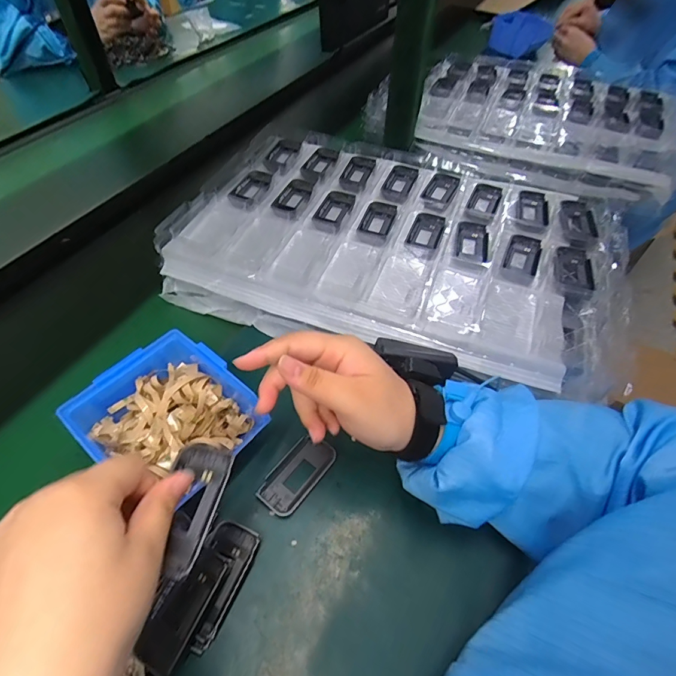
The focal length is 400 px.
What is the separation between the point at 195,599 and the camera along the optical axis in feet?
0.94

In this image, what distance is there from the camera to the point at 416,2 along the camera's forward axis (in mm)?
526

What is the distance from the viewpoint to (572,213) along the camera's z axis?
1.650 ft

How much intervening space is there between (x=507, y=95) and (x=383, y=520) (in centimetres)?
76.5

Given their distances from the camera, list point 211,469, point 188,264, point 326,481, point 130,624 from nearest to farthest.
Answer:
1. point 130,624
2. point 211,469
3. point 326,481
4. point 188,264

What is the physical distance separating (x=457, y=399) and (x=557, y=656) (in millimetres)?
157

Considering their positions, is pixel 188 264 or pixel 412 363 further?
pixel 188 264

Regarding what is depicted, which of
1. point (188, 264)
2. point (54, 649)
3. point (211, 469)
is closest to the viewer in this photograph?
point (54, 649)

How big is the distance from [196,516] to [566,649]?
0.727ft

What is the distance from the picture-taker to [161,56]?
1049 millimetres

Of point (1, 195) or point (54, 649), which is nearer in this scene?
point (54, 649)

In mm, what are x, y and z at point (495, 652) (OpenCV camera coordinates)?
(95, 189, 241)

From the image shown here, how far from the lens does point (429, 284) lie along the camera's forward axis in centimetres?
43.0

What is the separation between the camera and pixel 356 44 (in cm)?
117.0

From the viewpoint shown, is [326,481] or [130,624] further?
[326,481]

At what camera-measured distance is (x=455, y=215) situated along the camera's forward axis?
1.647 feet

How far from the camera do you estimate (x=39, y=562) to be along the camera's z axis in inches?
6.55

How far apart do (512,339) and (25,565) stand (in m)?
0.39

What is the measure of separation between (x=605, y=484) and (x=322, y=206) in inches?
16.25

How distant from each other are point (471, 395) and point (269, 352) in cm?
16.0

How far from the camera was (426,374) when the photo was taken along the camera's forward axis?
1.075 ft

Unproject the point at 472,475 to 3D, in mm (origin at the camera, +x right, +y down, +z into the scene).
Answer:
(94, 96, 280)

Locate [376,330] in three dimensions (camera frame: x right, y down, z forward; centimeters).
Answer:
(3.9, -0.8, 40.9)
